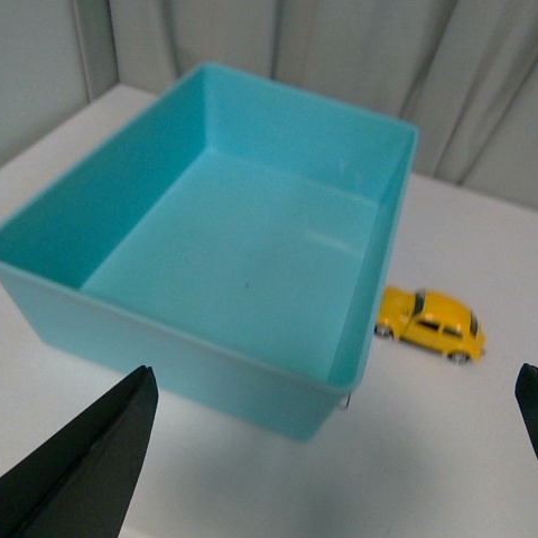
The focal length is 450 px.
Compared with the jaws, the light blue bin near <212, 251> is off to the left.
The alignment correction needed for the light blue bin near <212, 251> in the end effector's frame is 8.2 centimeters to the left and 12.5 centimeters down.
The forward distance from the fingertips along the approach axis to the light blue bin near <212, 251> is 30.5 centimeters.
